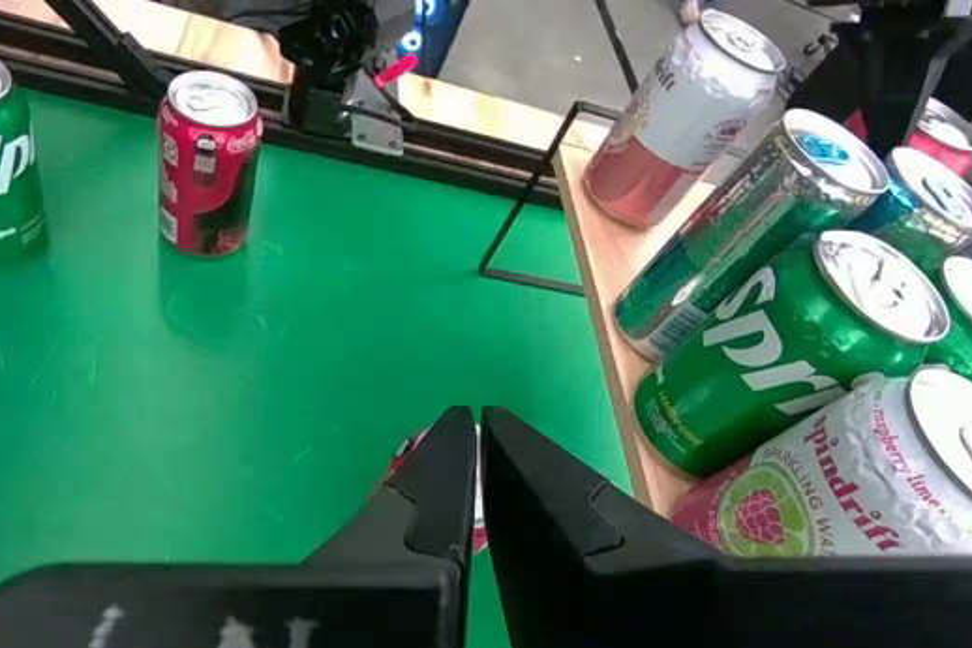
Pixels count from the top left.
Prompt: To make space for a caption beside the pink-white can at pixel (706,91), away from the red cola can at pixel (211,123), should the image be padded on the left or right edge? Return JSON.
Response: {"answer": "right"}

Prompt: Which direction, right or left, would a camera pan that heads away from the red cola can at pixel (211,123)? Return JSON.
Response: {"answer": "right"}

